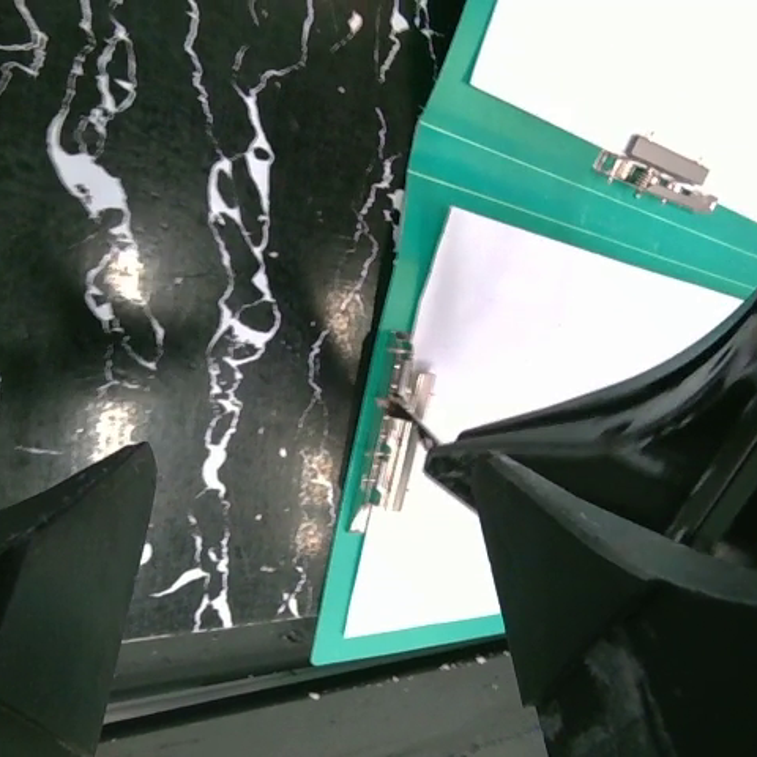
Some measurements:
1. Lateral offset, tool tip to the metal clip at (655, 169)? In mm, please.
right by 178 mm
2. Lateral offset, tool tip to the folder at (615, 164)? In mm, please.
right by 152 mm
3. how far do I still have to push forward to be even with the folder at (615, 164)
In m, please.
0.213 m
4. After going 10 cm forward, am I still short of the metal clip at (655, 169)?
yes
